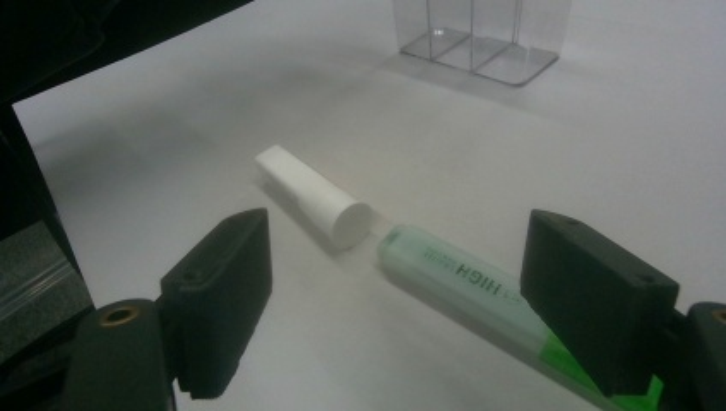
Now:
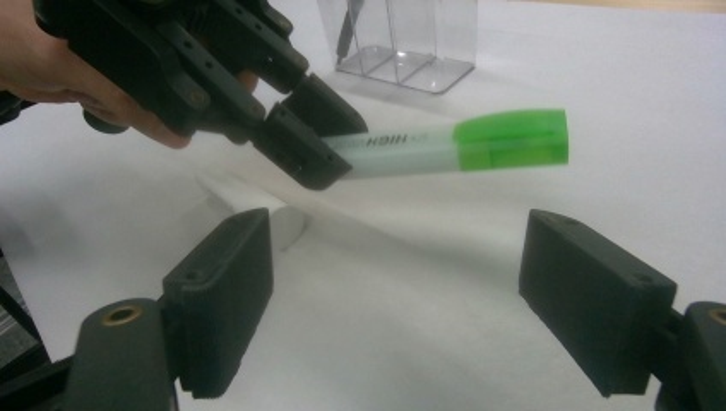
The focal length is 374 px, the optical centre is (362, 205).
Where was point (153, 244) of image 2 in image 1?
[207, 225]
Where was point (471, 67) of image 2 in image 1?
[555, 57]
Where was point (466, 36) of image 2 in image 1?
[555, 23]
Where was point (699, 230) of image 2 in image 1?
out of view
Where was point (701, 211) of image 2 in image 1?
out of view
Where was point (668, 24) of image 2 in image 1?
out of view
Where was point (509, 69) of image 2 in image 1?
[598, 62]
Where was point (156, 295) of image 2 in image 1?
hidden
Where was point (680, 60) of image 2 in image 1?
out of view
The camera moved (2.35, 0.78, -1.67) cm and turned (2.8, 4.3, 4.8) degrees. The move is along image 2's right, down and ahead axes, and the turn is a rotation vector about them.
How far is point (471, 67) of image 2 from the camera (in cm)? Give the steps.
Same point in image 1: (555, 57)
Lens distortion: small
With the camera's turn undone = (555, 57) rotated by (-2.8, -4.3, -4.8) degrees = (506, 69)
Disparity in x = 506 - 471 = 35 px
Pixels from centre = 506 - 362 = 144 px
Depth = (focal length * move right - pixels from centre * move ahead) / disparity = (374 * 2.35 - 144 * (-1.67)) / 35 = (878.9 - (-240.48)) / 35 = 1119.38 / 35 = 32.0 cm
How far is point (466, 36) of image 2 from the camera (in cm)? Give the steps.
Same point in image 1: (555, 23)
Lens distortion: small
With the camera's turn undone = (555, 23) rotated by (-2.8, -4.3, -4.8) degrees = (503, 37)
Disparity in x = 503 - 466 = 37 px
Pixels from centre = 503 - 362 = 141 px
Depth = (focal length * move right - pixels from centre * move ahead) / disparity = (374 * 2.35 - 141 * (-1.67)) / 37 = (878.9 - (-235.47)) / 37 = 1114.37 / 37 = 30.1 cm
